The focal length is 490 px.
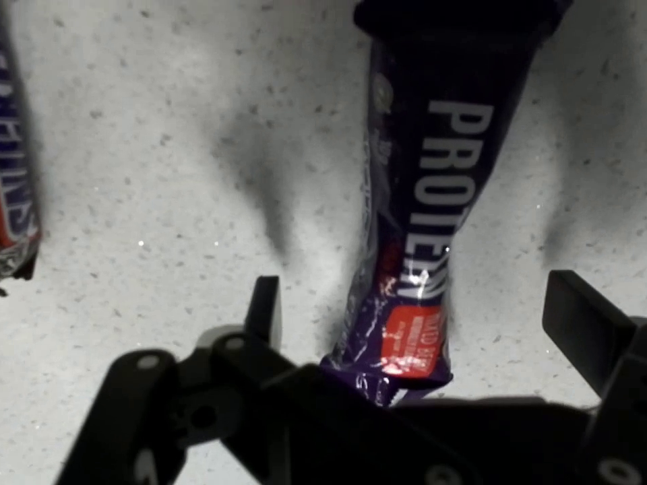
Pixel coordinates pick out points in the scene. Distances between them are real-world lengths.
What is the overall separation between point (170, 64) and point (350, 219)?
69mm

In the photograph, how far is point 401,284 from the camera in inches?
5.63

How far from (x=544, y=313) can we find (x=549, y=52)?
0.082 m

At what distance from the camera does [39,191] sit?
0.152 metres

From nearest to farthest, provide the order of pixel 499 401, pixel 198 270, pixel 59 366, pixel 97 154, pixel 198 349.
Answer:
1. pixel 499 401
2. pixel 198 349
3. pixel 97 154
4. pixel 198 270
5. pixel 59 366

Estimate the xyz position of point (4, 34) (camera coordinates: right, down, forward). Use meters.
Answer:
(-0.082, -0.054, 0.127)

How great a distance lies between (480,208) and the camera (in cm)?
15.5

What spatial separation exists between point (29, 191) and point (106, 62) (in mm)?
46

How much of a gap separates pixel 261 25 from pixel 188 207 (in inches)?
2.33

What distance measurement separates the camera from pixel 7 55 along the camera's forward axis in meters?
0.130

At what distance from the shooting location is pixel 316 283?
172mm

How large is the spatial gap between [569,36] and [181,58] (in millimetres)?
100

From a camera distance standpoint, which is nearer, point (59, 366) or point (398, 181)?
point (398, 181)

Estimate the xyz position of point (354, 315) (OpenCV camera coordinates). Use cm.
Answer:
(1.0, 2.3, 15.7)

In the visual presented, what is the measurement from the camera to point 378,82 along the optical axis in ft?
0.389

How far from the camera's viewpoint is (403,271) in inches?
5.54

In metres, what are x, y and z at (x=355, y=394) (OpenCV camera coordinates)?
(0.006, 0.028, 0.092)

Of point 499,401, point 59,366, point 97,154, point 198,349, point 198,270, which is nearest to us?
point 499,401

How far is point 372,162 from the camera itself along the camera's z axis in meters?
0.132

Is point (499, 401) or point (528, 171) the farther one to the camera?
point (528, 171)

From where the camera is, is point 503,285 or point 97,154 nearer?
point 97,154

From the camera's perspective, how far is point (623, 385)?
0.093 m

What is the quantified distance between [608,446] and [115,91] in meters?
0.137
